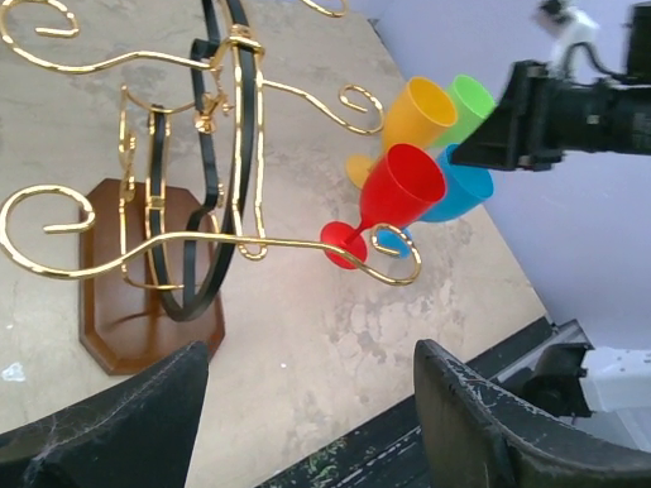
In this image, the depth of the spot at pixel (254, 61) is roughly 12.2 in.
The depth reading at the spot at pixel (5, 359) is 16.3 in.
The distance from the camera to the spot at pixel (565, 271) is 33.9 in.
